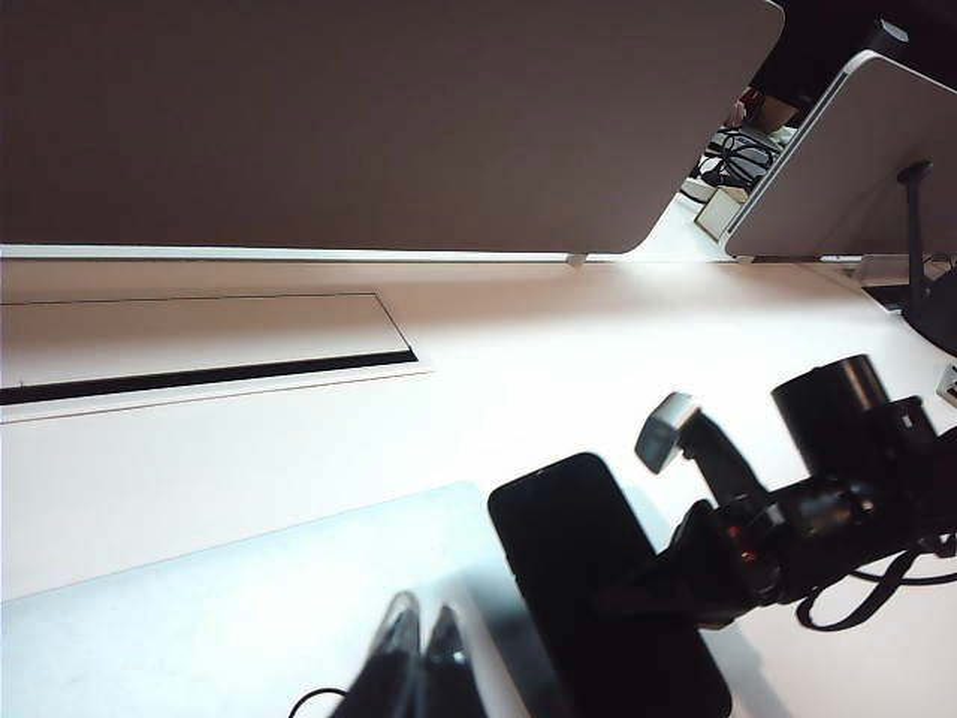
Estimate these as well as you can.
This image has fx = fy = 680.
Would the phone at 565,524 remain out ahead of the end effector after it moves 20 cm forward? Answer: yes
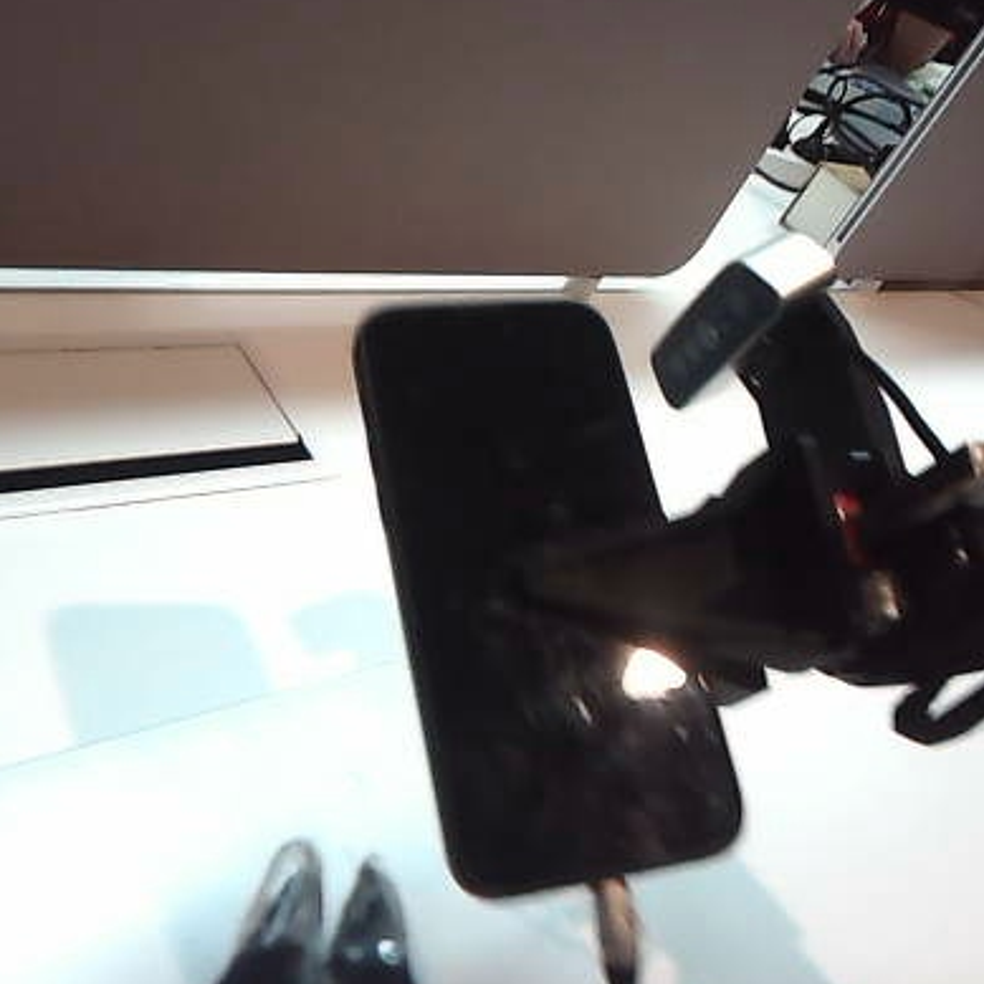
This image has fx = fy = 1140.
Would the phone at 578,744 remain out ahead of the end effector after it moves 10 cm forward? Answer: yes
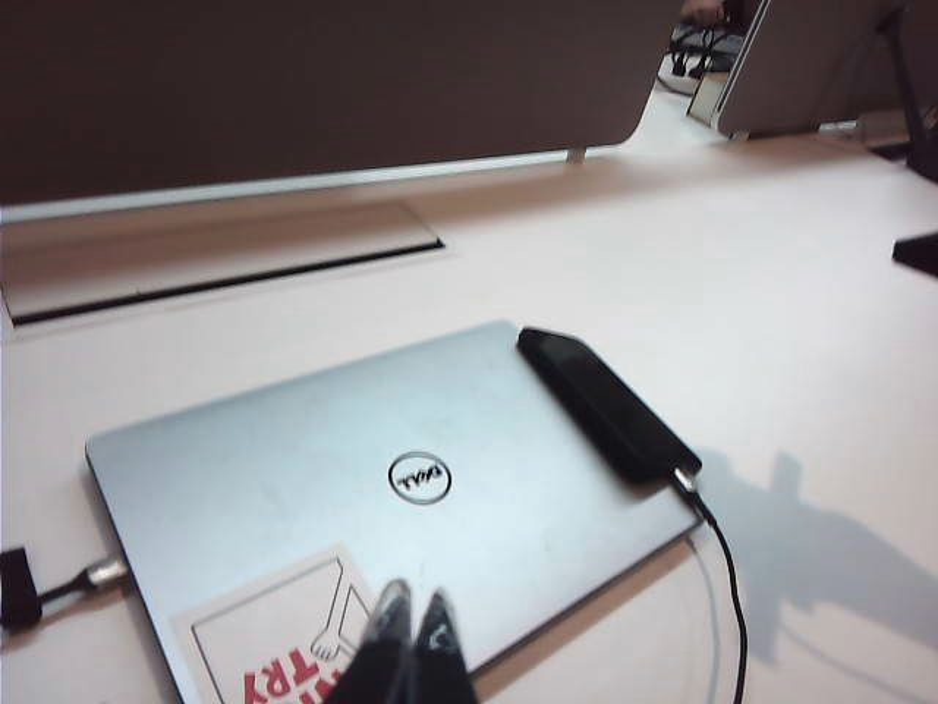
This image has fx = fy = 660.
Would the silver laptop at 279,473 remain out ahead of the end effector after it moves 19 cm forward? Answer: yes
